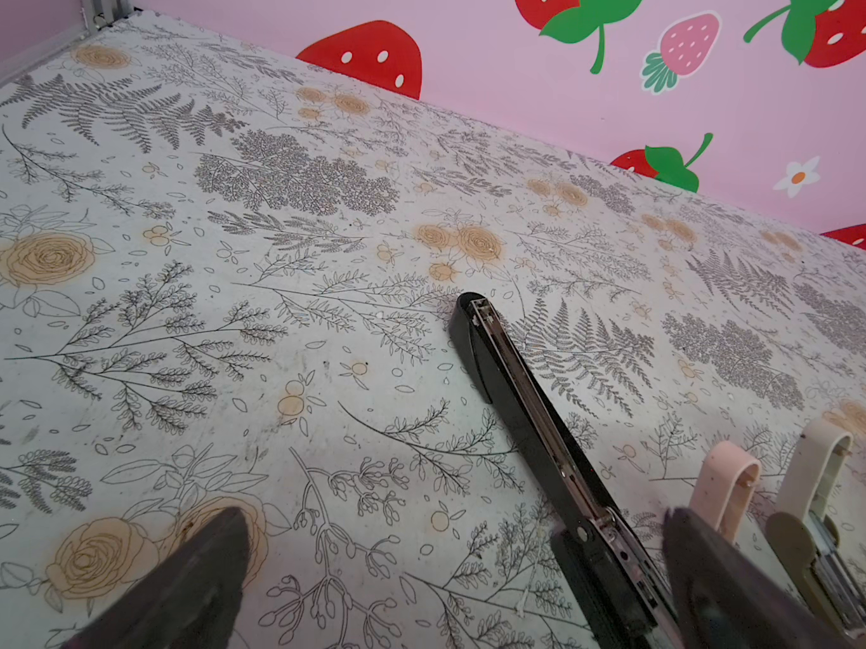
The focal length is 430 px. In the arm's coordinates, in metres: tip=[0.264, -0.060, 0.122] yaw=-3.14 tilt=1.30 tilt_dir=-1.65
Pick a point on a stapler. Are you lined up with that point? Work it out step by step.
Stapler: at (800, 531)
Spot straight below the gripper: (368, 645)
Gap right in the picture ~ 0.237 m
Gap up in the picture ~ 0.055 m
Picture right, in the arm's axes = (cos(yaw), sin(yaw)) = (cos(-3.14), sin(-3.14)) = (-1.000, -0.002)
Picture up, in the arm's axes = (-sin(yaw), cos(yaw)) = (0.002, -1.000)
Move = gap right * picture right + gap up * picture up = 0.237 * (-1.000, -0.002) + 0.055 * (0.002, -1.000) = (-0.237, -0.055) m
Goal = tip + move = (0.264, -0.060) + (-0.237, -0.055) = (0.027, -0.115) m
Length of the move = sqrt((-0.237)**2 + (-0.055)**2) = 0.243 m
Lined up (within 0.02 m)? 0.243 >= 0.02, so no
